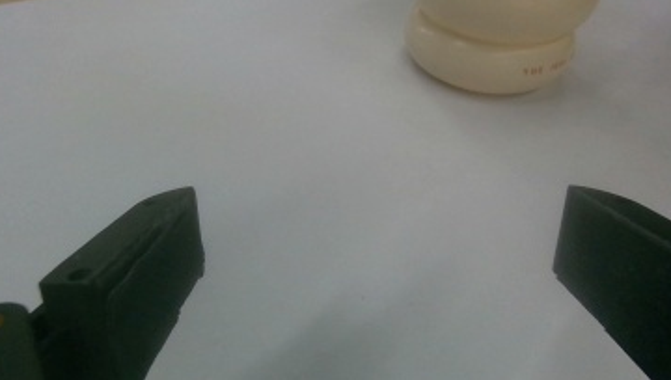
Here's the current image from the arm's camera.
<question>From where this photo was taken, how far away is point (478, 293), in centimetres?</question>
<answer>15.3 cm from the camera.</answer>
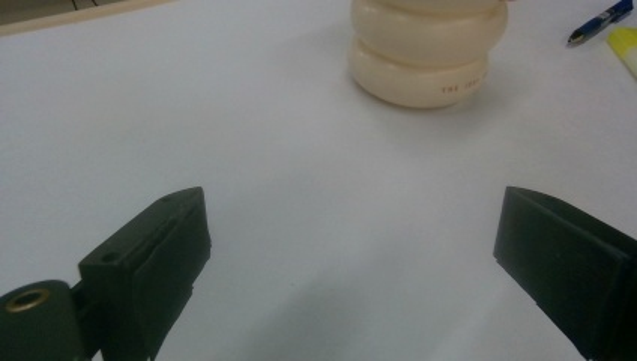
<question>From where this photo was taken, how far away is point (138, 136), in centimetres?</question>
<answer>21.3 cm from the camera.</answer>
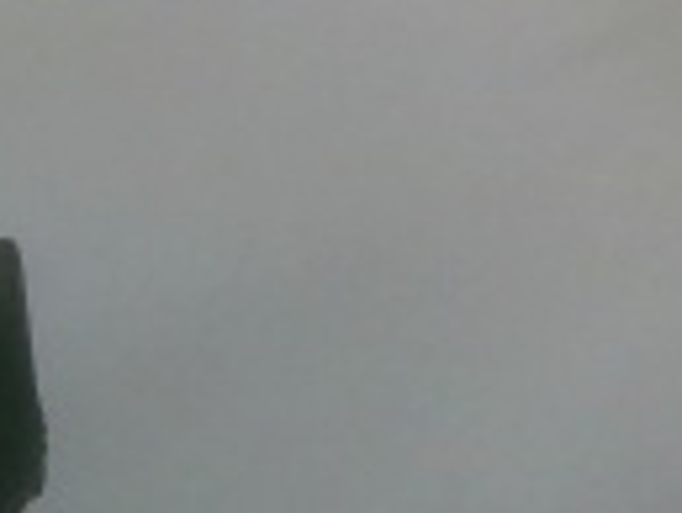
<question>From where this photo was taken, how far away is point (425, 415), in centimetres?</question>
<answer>16.8 cm from the camera.</answer>
